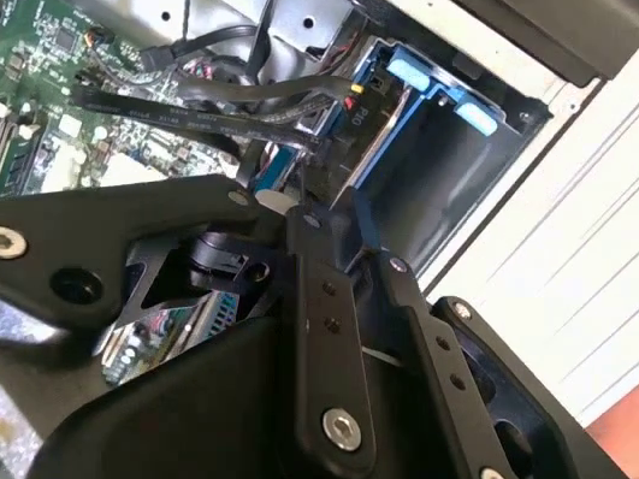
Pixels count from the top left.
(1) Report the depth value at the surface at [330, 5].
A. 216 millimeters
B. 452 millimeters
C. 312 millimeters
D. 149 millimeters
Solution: A
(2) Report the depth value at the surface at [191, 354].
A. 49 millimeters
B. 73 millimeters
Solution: B
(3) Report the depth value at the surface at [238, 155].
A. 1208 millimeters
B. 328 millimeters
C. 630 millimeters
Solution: B
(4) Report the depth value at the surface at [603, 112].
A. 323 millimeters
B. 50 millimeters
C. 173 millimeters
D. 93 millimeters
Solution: A
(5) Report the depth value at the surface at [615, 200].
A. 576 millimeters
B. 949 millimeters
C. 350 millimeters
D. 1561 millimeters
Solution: C
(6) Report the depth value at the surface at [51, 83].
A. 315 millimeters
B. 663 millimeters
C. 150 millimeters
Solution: A
